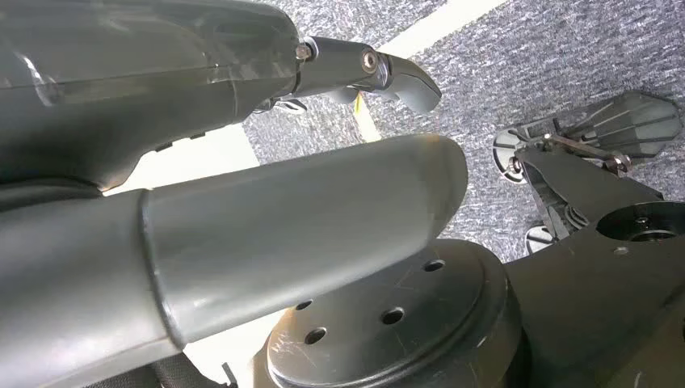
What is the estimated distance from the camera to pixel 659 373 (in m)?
0.129

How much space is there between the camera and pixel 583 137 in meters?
0.446

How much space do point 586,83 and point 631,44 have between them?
0.054m

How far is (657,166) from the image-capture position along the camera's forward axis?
41.2 centimetres

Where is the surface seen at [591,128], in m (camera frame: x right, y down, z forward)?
(0.314, -0.088, 0.437)

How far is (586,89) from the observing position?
427mm

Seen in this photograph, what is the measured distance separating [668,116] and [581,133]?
0.083 meters

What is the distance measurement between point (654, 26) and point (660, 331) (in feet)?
1.294

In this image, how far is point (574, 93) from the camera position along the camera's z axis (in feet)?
1.430

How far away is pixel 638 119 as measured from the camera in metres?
0.406

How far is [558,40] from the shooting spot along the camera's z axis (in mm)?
424

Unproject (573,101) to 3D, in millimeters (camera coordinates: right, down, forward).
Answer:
(293, -123, 441)

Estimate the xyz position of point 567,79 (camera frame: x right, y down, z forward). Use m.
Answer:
(0.281, -0.149, 0.435)

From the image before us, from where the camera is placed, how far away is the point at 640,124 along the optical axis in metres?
0.406

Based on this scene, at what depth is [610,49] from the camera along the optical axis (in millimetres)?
398
